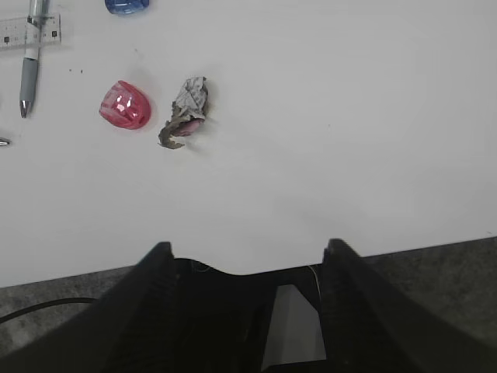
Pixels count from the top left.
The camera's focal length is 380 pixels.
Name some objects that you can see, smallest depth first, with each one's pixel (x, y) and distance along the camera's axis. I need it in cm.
crumpled foil wrapper: [189, 106]; 33.4 cm
clear plastic ruler: [22, 33]; 35.7 cm
gray and white pen: [29, 74]; 36.0 cm
silver pen tip: [25, 106]; 36.1 cm

